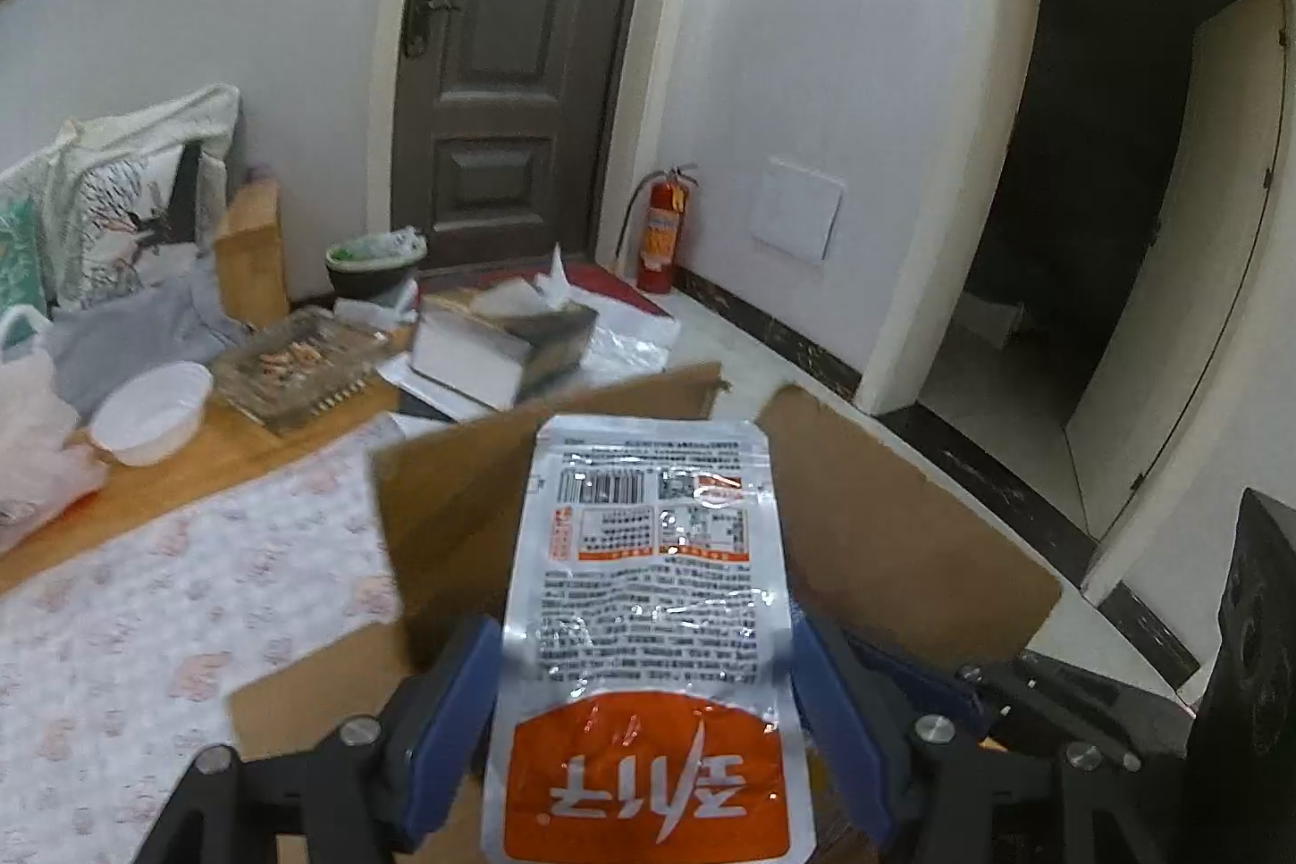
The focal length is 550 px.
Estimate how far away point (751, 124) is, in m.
1.534
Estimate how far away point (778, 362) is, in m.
1.748
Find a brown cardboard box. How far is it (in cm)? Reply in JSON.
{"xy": [884, 549], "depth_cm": 19.5}
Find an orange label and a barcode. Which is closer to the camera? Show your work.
Orange label: at (616, 779), depth: about 10.0 cm
Barcode: at (576, 484), depth: about 14.8 cm
Compare the depths: 10.0 < 14.8
Closer to the camera: orange label
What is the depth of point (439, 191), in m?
1.690
